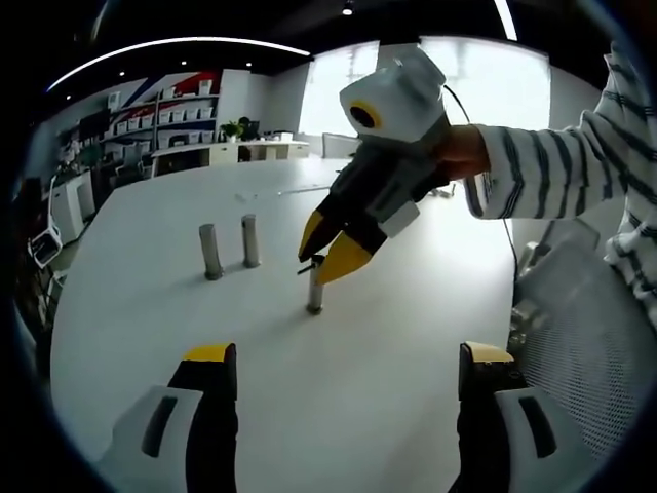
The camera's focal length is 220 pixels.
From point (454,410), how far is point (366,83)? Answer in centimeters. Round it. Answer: Approximately 27cm.
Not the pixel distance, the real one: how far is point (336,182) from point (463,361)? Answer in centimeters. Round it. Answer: Around 18cm, point to point.
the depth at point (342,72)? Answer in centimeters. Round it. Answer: Roughly 278cm.
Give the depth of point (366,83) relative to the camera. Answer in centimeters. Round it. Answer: The depth is 12cm.
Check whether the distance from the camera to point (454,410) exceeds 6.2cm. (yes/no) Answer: Yes
